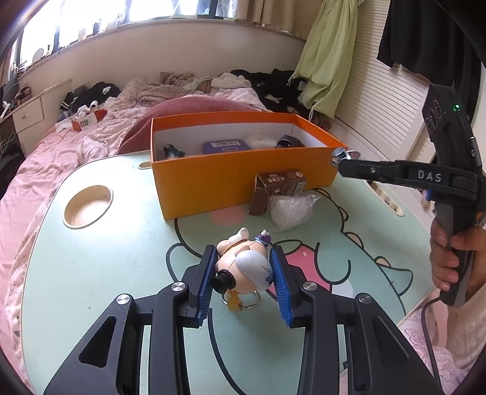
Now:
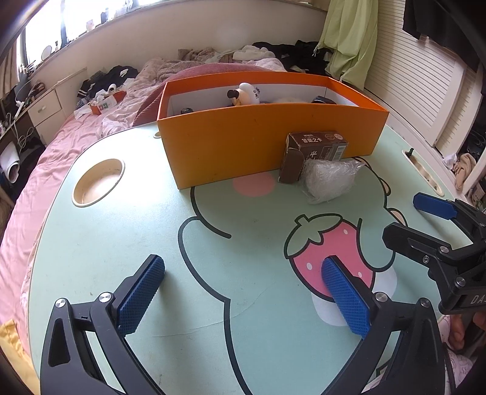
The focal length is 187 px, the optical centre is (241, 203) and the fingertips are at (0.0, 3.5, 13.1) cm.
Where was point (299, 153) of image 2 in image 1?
[264, 192]
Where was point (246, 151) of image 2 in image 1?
[221, 190]
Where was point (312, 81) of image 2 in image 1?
[281, 120]
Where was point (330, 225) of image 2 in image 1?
[291, 249]
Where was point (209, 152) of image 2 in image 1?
[191, 191]
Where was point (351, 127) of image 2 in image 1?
[311, 165]
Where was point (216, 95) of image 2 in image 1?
[195, 133]
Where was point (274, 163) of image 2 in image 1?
[244, 198]
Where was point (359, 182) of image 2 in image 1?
[317, 212]
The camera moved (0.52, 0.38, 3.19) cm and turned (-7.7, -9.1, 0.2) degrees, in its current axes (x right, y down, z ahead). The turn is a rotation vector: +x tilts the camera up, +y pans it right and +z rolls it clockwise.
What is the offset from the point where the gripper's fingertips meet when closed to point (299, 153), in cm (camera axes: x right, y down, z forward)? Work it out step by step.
Same point in image 1: (264, 192)
Lens distortion: too large to triangulate
Depth ≈ 13.0 cm
Right of the camera ≈ 4.2 cm
Down from the camera ≈ -3.7 cm
From the fingertips = (right, down, depth) - fingertips = (4.2, -3.7, 13.0) - (0.0, 3.5, 13.1) = (4.2, -7.2, -0.1) cm
Between the fingers? no
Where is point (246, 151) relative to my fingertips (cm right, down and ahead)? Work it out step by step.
Same point in image 1: (221, 190)
Lens distortion: too large to triangulate
Depth ≈ 14.2 cm
Right of the camera ≈ 0.4 cm
Down from the camera ≈ -4.1 cm
From the fingertips = (right, down, depth) - fingertips = (0.4, -4.1, 14.2) - (0.0, 3.5, 13.1) = (0.4, -7.6, 1.1) cm
Between the fingers? no
